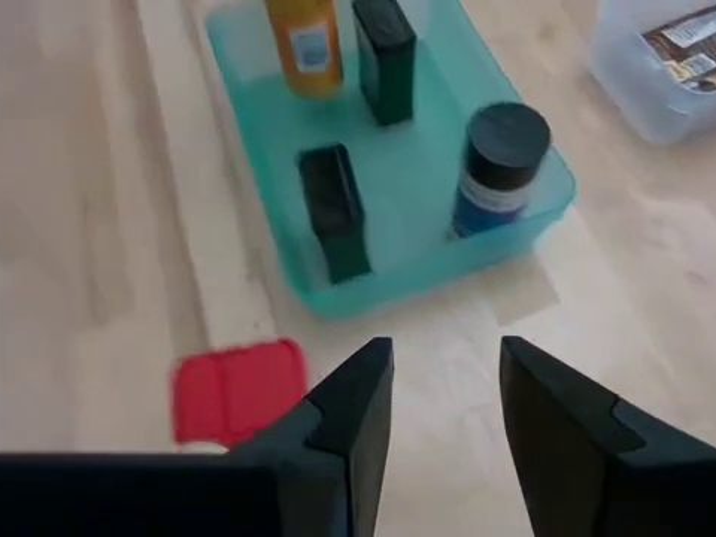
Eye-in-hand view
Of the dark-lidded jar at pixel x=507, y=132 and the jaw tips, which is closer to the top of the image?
the dark-lidded jar at pixel x=507, y=132
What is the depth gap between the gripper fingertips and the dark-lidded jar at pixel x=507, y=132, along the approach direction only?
16.8 centimeters
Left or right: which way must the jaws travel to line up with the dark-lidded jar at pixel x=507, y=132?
right
